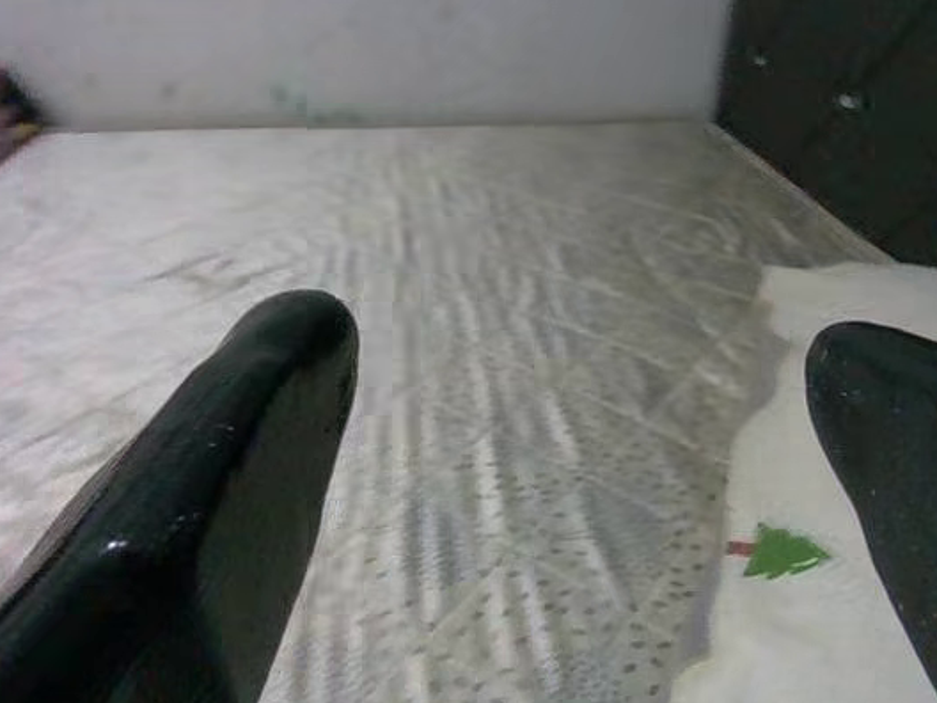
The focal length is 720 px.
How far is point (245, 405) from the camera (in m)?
0.071
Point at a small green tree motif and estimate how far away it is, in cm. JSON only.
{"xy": [776, 552], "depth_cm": 39.6}
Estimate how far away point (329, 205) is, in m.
1.019
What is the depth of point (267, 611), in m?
0.077
